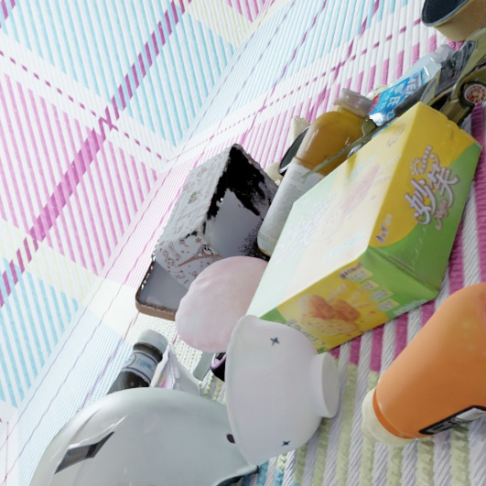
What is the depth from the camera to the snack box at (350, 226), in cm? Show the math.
Edge pixels: (421, 103), (318, 349)
Actual span parallel to the image plane ≈ 22.7 cm
Span in the image = √((421 - 318)² + (349 - 103)²) = 267 px
Focal length ≈ 840 px
Depth = focal length × actual span / span in the image = 840 × 22.7 / 267 = 71.4 cm
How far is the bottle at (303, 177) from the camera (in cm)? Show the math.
Edge pixels: (366, 97), (258, 246)
Actual span parallel to the image plane ≈ 19.3 cm
Span in the image = √((366 - 258)² + (246 - 97)²) = 184 px
Depth = focal length × actual span / span in the image = 840 × 19.3 / 184 = 88.1 cm
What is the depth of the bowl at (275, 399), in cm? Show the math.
Edge pixels: (257, 317), (258, 465)
Actual span parallel to the image plane ≈ 11.5 cm
Span in the image = √((258 - 257)² + (465 - 317)²) = 148 px
Depth = focal length × actual span / span in the image = 840 × 11.5 / 148 = 65.3 cm
